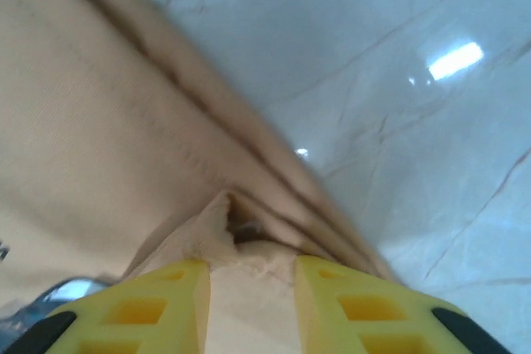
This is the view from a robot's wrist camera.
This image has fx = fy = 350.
1. Say whether the tan fabric near (107,132) is left of the gripper. Answer yes or no.
yes
2. How far must you still advance to be level with the tan fabric near (107,132), in centimeters?
Around 0.9 centimeters to go.
